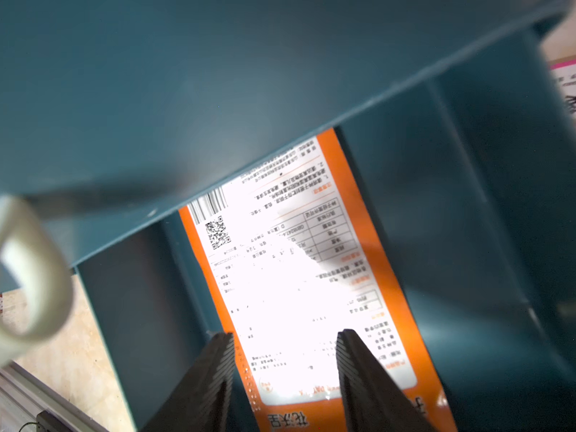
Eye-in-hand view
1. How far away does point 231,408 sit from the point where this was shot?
167 mm.
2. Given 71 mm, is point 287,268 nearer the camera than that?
No.
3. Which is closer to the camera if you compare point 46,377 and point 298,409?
Point 298,409.
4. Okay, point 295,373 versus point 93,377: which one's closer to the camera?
Point 295,373.
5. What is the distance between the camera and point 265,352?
154 mm.
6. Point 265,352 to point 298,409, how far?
37 mm.
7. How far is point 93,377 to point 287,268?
415 mm.
